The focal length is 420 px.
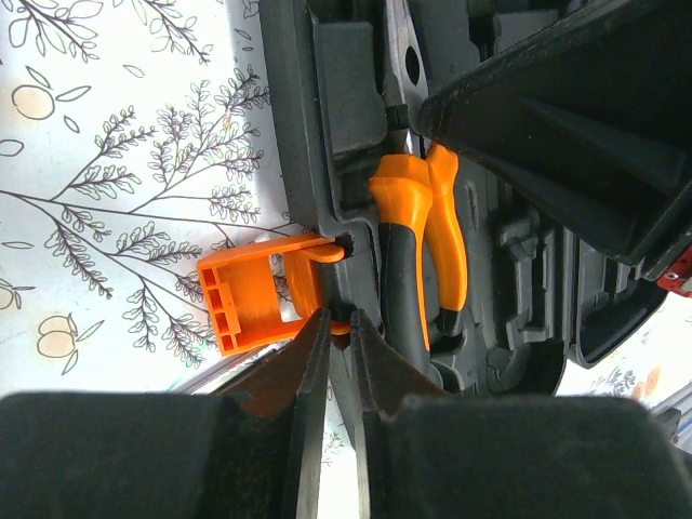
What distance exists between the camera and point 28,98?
0.111 meters

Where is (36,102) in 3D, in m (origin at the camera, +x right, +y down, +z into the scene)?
(-0.084, -0.044, 0.112)

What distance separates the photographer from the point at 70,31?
113 millimetres

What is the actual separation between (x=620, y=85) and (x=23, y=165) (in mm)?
154

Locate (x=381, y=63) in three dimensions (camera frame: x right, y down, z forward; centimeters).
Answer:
(1.1, -6.7, 13.8)

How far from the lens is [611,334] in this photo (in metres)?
0.289

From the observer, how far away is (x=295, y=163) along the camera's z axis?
0.443 feet

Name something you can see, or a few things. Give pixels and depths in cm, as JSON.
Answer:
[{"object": "orange latch", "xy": [253, 292], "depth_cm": 15.0}]

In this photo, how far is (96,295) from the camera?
129mm

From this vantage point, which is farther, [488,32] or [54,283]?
[488,32]

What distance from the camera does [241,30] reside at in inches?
5.41

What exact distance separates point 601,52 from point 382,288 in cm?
9.3

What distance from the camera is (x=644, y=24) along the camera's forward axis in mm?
89

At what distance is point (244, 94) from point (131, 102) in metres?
0.036

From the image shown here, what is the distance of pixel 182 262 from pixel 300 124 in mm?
61

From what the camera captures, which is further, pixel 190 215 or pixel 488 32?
pixel 488 32

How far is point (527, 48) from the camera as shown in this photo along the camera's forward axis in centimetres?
10.6

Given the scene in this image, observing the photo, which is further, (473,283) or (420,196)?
(473,283)
